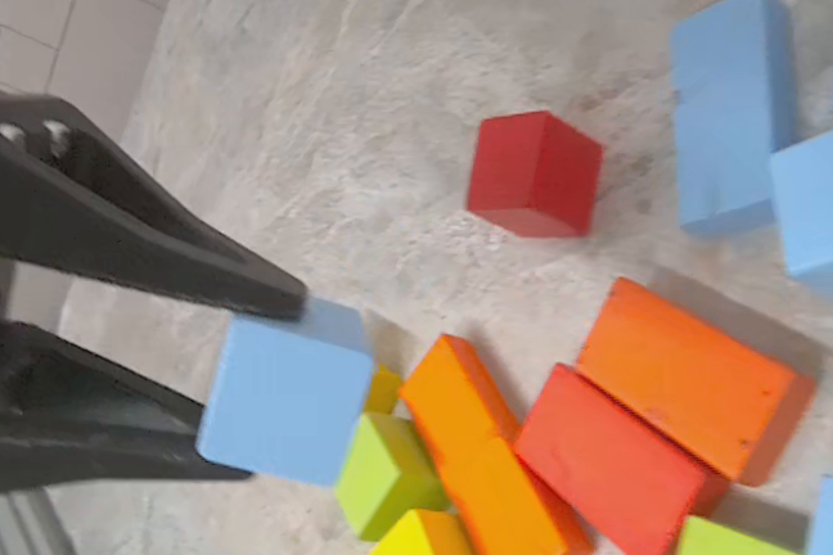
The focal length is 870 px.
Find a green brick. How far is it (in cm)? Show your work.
Position in the image: (385, 482)
Edge pixels: (336, 494), (425, 452)
Size in pixels = sqrt((425 - 336)**2 + (494 - 452)**2) = 98 px
True size ~ 3.6 cm
Depth = focal length * true size / size in pixels = 870 * 3.6 / 98 = 32.0 cm
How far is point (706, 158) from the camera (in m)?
0.242
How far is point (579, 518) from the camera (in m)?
0.265
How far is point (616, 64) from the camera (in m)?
0.296
